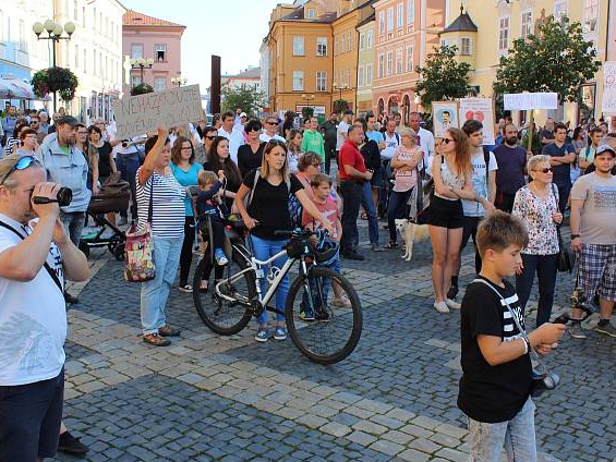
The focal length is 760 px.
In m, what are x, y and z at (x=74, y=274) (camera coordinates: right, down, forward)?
(-1.10, 0.20, 3.55)

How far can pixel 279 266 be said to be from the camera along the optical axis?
277 inches

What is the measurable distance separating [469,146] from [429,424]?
375 centimetres

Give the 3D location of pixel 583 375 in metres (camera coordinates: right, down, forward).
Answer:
(2.25, 1.18, 6.32)

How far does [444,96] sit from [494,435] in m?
38.5

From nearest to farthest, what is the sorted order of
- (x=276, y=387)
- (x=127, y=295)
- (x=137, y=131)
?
(x=276, y=387), (x=137, y=131), (x=127, y=295)

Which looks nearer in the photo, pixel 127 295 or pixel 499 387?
pixel 499 387

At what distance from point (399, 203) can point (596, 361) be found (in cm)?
558

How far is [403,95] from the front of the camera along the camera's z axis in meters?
61.6

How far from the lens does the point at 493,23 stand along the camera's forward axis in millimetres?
46008

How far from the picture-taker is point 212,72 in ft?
43.2

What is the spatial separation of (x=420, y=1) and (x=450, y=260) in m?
53.6

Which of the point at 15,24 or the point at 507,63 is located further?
the point at 15,24

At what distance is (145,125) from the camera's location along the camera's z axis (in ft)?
23.0

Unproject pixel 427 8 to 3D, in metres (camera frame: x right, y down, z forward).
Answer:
(8.92, -16.63, 57.95)

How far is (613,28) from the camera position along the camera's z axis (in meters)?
34.2

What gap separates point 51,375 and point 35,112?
25.7m

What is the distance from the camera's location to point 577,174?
14.9 m

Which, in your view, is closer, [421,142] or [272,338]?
[272,338]

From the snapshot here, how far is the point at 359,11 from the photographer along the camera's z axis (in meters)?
76.6

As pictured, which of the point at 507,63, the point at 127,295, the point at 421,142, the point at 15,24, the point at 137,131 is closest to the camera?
the point at 137,131

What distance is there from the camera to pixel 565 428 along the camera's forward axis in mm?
5189

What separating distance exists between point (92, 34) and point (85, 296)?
58538 millimetres
